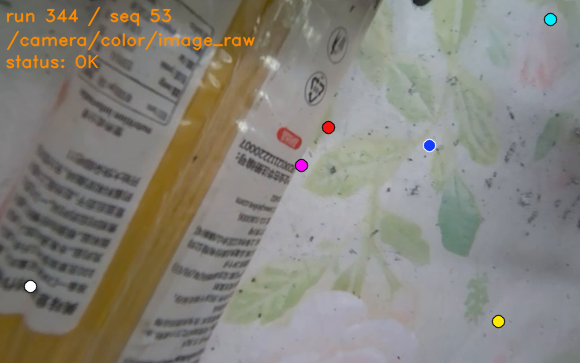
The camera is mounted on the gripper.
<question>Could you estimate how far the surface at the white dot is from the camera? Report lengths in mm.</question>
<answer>77mm.</answer>
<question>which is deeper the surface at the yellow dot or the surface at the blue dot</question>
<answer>The surface at the yellow dot.</answer>
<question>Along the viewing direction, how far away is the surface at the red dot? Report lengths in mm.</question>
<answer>129mm.</answer>
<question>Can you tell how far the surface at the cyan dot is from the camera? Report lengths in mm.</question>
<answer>158mm.</answer>
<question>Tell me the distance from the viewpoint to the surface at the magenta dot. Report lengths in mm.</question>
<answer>130mm.</answer>
